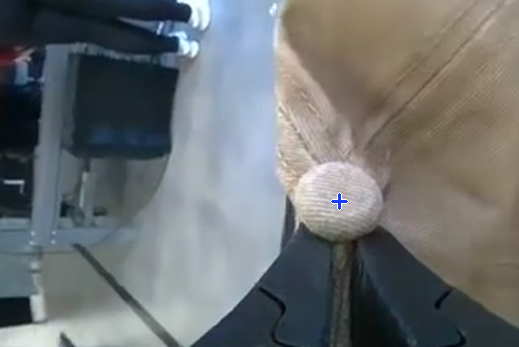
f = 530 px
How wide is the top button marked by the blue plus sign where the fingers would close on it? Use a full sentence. The real width of the top button marked by the blue plus sign is roughly 0.6 inches.
